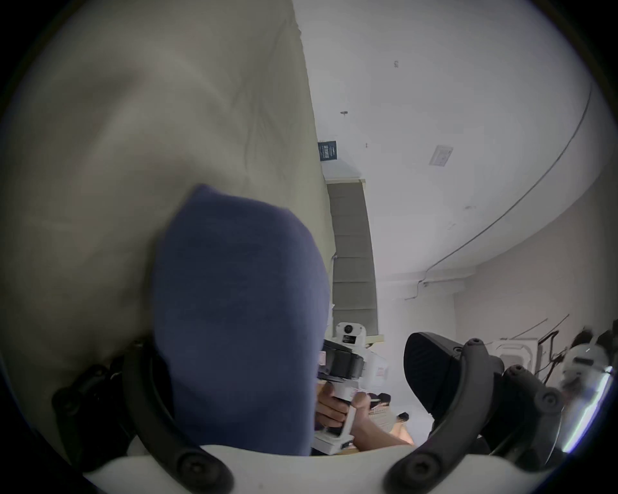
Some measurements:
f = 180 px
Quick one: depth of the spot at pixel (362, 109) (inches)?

It's roughly 33.4 in from the lens.

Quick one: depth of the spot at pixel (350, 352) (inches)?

It's roughly 8.7 in from the lens.

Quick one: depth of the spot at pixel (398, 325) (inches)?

It's roughly 193.2 in from the lens.

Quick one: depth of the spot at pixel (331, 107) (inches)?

It's roughly 33.7 in from the lens.

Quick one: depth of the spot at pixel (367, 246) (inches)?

It's roughly 45.8 in from the lens.

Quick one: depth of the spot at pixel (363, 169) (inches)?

It's roughly 52.8 in from the lens.

